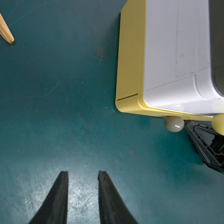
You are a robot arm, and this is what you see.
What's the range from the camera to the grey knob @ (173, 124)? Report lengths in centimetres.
Maybe 24.8 cm.
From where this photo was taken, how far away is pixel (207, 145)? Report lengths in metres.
Depth: 0.281 m.
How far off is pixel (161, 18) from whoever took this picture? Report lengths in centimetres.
Approximately 16.2 cm.
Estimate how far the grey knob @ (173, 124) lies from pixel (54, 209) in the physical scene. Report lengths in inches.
9.2 in
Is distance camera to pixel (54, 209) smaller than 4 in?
Yes
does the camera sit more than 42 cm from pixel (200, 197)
No
